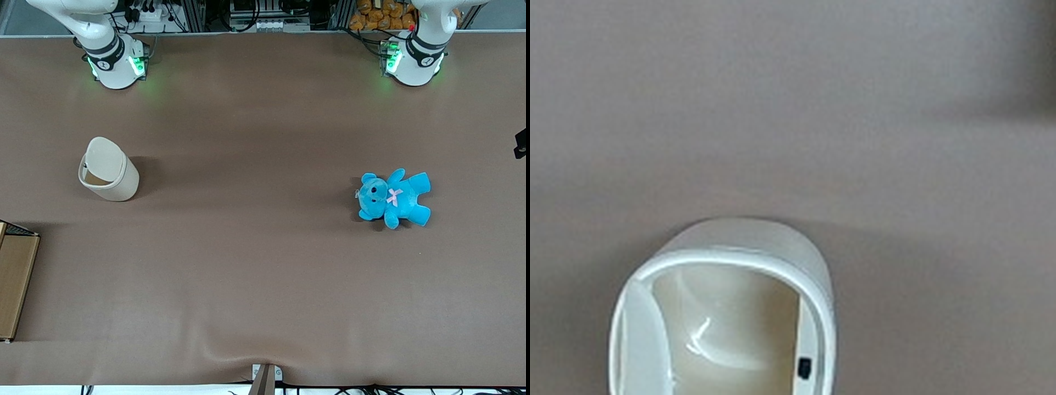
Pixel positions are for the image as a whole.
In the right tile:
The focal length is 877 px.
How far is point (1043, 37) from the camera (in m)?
0.628
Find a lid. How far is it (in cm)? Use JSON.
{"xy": [644, 389], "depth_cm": 51.4}
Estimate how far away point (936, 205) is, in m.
0.643
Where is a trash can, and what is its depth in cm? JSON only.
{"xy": [735, 367], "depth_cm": 65.0}
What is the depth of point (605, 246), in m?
0.648
